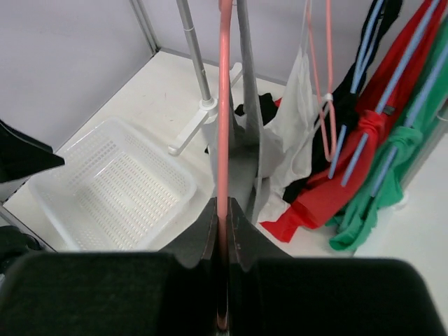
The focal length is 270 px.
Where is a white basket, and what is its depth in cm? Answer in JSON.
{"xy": [119, 189], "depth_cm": 69.7}
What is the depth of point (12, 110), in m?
0.721
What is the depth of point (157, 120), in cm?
81.3
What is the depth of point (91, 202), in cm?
69.0
